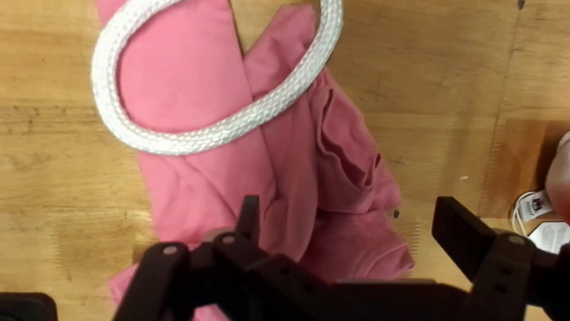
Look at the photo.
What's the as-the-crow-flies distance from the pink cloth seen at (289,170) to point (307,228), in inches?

1.6 inches

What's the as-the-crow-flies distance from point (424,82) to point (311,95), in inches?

3.2 inches

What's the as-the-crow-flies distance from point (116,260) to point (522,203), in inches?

12.2 inches

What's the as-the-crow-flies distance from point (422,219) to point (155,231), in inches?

7.9 inches

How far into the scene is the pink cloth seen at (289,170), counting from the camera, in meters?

0.215 meters

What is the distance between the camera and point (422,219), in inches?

9.8 inches

